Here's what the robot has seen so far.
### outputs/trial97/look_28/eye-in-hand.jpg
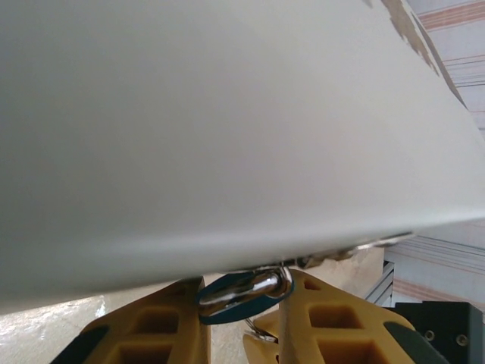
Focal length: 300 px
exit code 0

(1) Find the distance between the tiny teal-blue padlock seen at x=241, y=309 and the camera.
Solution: Somewhere near 6.7 cm.
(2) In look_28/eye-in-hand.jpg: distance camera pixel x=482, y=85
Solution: Its depth is about 49.2 cm.
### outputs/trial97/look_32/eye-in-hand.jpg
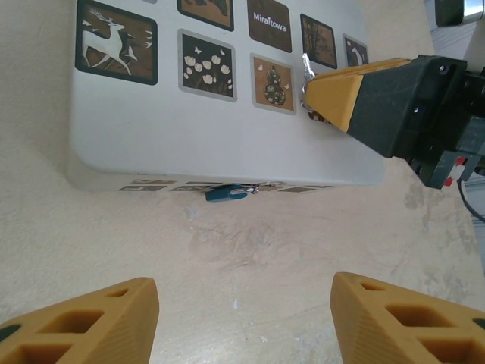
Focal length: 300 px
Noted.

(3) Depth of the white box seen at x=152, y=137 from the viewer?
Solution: Roughly 15.1 cm from the viewpoint.
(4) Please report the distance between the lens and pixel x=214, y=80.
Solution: Roughly 17.7 cm.
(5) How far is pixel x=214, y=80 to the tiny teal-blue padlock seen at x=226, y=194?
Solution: Best guess: 8.8 cm.
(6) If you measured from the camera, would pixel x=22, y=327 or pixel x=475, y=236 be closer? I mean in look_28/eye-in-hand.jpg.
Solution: pixel x=22, y=327
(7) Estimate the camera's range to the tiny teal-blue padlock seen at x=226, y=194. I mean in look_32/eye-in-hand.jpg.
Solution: 23.0 cm, roughly.
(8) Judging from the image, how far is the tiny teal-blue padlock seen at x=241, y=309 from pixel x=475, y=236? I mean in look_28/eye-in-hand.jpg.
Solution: roughly 62.9 cm
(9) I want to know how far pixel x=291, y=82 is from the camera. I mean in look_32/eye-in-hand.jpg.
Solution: Maybe 21.2 cm.
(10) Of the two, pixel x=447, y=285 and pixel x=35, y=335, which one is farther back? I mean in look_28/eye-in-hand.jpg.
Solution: Pixel x=447, y=285, I'd say.
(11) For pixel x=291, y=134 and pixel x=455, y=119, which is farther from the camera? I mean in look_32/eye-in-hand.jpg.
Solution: Pixel x=291, y=134, it's more distant.
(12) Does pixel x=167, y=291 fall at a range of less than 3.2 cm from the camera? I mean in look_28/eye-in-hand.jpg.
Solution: No.
